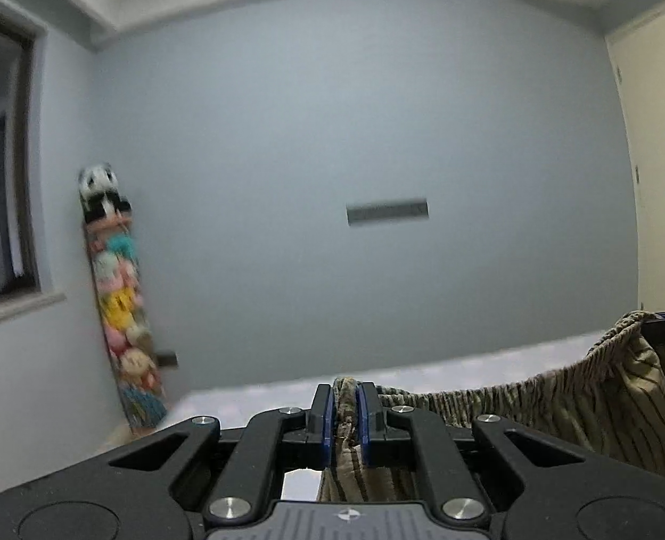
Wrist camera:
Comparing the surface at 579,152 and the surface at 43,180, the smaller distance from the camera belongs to the surface at 43,180.
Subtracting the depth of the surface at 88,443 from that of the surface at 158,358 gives 1.6 ft.
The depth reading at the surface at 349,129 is 6.1 ft.
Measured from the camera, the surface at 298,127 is 6.1 ft away.
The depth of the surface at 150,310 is 6.3 ft.
